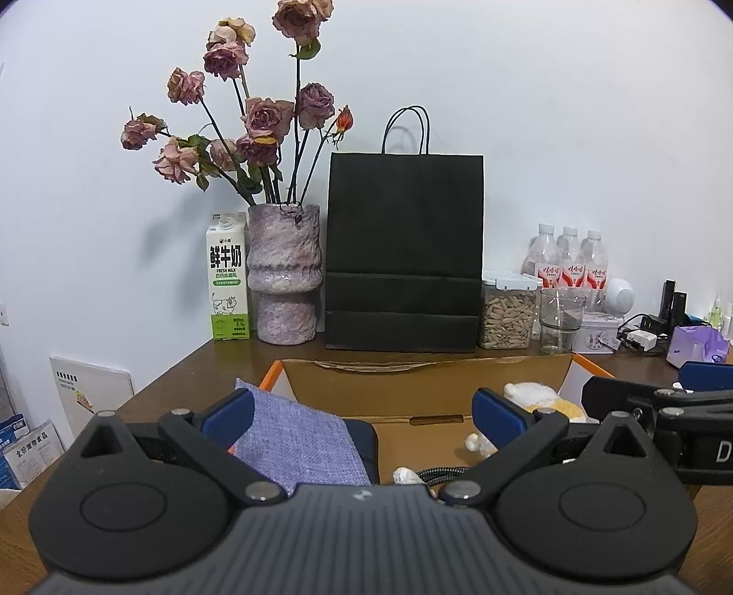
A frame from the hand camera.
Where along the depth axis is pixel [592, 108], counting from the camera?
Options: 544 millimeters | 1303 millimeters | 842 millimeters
544 millimeters
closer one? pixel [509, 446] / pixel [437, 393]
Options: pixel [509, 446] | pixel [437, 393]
pixel [509, 446]
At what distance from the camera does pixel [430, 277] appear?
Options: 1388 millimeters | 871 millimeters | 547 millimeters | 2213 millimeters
547 millimeters
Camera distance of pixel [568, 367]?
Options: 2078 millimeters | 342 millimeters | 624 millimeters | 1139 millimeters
342 millimeters
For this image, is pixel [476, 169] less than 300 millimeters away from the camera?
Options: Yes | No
No
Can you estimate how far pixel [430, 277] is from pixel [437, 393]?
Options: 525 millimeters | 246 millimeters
246 millimeters
